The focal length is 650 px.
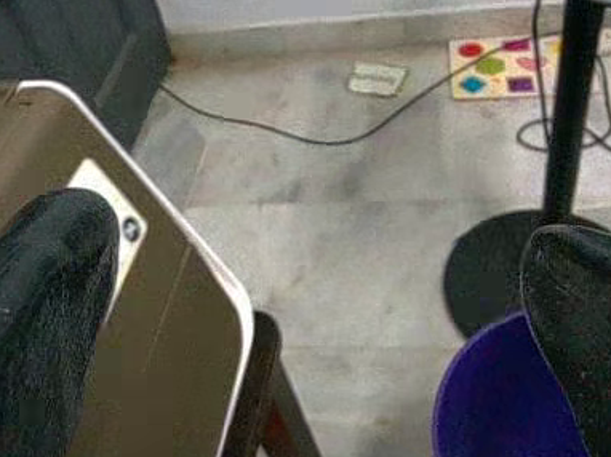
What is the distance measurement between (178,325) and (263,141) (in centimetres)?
96.0

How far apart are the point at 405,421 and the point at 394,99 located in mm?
648

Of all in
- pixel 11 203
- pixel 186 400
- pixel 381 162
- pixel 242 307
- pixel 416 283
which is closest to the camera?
pixel 11 203

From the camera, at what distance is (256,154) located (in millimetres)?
1259

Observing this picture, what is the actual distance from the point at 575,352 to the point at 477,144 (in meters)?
1.13

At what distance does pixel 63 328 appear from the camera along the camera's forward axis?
0.256 feet

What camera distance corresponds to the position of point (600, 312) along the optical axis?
8.4cm

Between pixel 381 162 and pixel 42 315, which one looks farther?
pixel 381 162

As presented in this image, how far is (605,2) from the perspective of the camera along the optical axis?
51.4 centimetres

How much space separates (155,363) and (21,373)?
0.27m

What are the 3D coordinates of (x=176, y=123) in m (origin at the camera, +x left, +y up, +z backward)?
(0.274, 0.223, -1.356)

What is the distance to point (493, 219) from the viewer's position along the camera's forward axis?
1048 millimetres

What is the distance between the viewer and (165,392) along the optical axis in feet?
1.08

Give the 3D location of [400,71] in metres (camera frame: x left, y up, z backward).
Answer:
(-0.195, 0.327, -1.338)

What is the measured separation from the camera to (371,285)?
103.1 cm

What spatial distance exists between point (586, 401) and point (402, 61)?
133.3 centimetres

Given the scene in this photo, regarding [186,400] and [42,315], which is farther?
[186,400]

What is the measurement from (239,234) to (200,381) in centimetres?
79.0

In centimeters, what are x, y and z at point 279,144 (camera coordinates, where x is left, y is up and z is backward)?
(5.3, 16.5, -126.4)

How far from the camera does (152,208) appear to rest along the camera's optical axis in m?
0.34

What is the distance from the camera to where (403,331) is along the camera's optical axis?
975 mm

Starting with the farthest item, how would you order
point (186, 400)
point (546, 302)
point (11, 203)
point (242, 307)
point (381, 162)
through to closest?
point (381, 162) → point (242, 307) → point (186, 400) → point (11, 203) → point (546, 302)

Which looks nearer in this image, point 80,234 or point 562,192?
point 80,234
